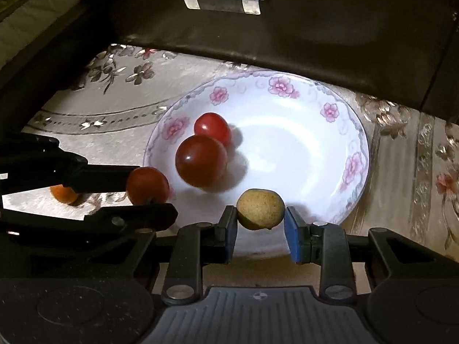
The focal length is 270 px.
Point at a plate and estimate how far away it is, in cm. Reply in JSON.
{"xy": [299, 144], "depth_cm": 23.9}
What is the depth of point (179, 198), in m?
0.21
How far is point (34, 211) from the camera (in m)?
0.21
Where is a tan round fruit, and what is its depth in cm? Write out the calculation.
Pixel: (260, 208)
Edges: (260, 189), (260, 229)
Apparent size = 229 - 189 = 40 px
Real size: about 2.2 cm
Depth = focal length * real size / apparent size = 270 * 2.2 / 40 = 14.8 cm
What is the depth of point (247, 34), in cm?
28.4
